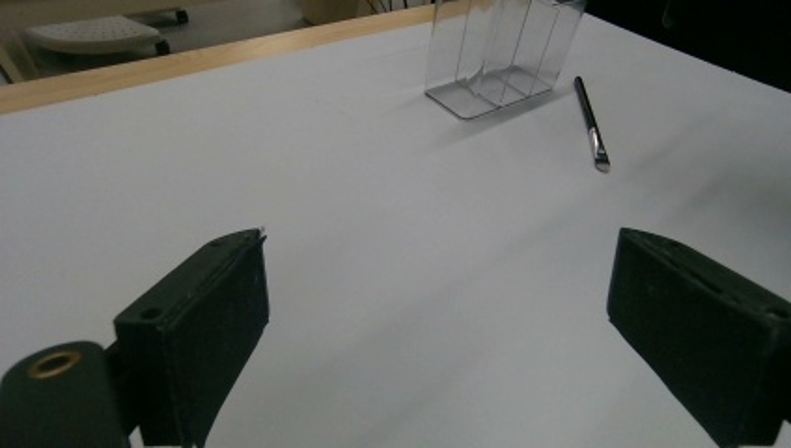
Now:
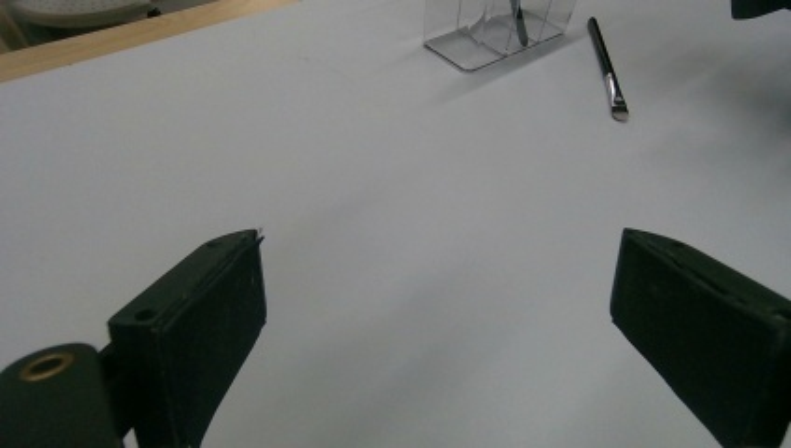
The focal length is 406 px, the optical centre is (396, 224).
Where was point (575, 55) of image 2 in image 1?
[562, 109]
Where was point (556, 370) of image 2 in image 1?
[541, 398]
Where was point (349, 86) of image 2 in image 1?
[355, 128]
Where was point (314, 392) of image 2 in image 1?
[315, 411]
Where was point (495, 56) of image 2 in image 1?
[490, 107]
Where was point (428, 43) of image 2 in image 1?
[429, 92]
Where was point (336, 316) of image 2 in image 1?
[338, 339]
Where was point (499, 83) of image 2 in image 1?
[492, 131]
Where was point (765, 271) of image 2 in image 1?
hidden
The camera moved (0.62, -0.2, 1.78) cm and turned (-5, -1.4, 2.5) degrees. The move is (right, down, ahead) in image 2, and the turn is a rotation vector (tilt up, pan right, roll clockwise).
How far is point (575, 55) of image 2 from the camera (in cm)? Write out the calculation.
Same point in image 1: (562, 109)
Lens distortion: small
Without the rotation = (562, 109) rotated by (5, 1.4, -2.5) degrees = (573, 60)
Parallax in y = 60 - 55 = 5 px, too small to triangulate
Estimated depth ≈ 34.2 cm
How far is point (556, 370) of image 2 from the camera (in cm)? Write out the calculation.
Same point in image 1: (541, 398)
Lens distortion: small
Without the rotation = (541, 398) rotated by (5, 1.4, -2.5) degrees = (554, 352)
Parallax in y = 352 - 370 = -18 px
Pixels from centre = 352 - 224 = 128 px
Depth = (focal length × move down - pixels from centre × move ahead) / parallax = (406 × (-0.2) - 128 × 1.78) / (-18) = (-81.2 - 227.84) / (-18) = -309.04 / (-18) = 17.2 cm
